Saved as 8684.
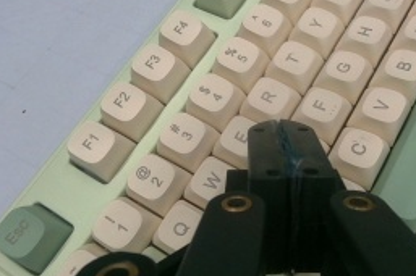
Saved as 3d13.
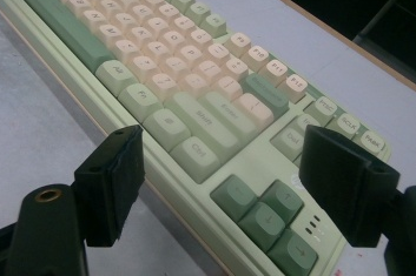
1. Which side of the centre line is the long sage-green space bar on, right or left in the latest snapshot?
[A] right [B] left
[B] left
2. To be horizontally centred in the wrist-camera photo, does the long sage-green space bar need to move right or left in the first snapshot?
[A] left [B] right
[A] left
